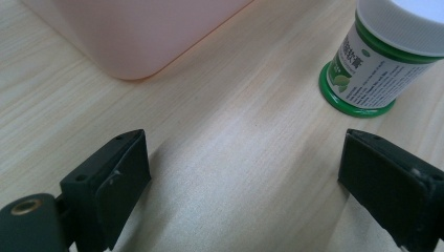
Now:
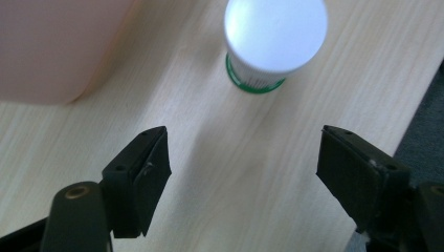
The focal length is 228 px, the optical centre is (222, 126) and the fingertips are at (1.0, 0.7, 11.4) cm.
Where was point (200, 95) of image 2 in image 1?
[286, 105]
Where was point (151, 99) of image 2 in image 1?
[226, 98]
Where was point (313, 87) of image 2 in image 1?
[428, 123]
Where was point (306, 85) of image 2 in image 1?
[418, 119]
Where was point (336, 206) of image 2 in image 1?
out of view
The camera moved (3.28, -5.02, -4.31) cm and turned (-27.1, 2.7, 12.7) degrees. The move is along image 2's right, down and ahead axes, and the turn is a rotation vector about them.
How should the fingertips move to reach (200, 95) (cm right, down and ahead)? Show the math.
In image 1: (286, 105)
Lens distortion: small
With the camera's turn undone = (286, 105) rotated by (27.1, -2.7, -12.7) degrees = (265, -33)
Shift in y = -33 − 95 = -128 px
Pixels from centre = -33 − 126 = -159 px
Depth = (focal length × move down − pixels from centre × move ahead) / shift = (228 × (-5.02) − (-159) × (-4.31)) / (-128) = (-1144.56 − 685.29) / (-128) = -1829.85 / (-128) = 14.3 cm
Right of the camera = (x − centre x) × depth / focal length = (200 − 222) × 14.3 / 228 = -1.4 cm
Down from the camera = (y − centre y) × depth / focal length = (95 − 126) × 14.3 / 228 = -1.9 cm
Offset = (right, down, depth) − fingertips = (-1.4, -1.9, 14.3) − (1.0, 0.7, 11.4) = (-2.4, -2.6, 2.9) cm
Would the fingertips close on that exact spot? no
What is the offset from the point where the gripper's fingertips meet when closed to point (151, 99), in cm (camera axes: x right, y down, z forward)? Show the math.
In image 1: (226, 98)
Lens distortion: small
With the camera's turn undone = (226, 98) rotated by (27.1, -2.7, -12.7) degrees = (194, -26)
Shift in y = -26 − 99 = -125 px
Pixels from centre = -26 − 126 = -152 px
Depth = (focal length × move down − pixels from centre × move ahead) / shift = (228 × (-5.02) − (-152) × (-4.31)) / (-125) = (-1144.56 − 655.12) / (-125) = -1799.68 / (-125) = 14.4 cm
Right of the camera = (x − centre x) × depth / focal length = (151 − 222) × 14.4 / 228 = -4.5 cm
Down from the camera = (y − centre y) × depth / focal length = (99 − 126) × 14.4 / 228 = -1.7 cm
Offset = (right, down, depth) − fingertips = (-4.5, -1.7, 14.4) − (1.0, 0.7, 11.4) = (-5.5, -2.4, 3.0) cm
Would the fingertips close on that exact spot? no
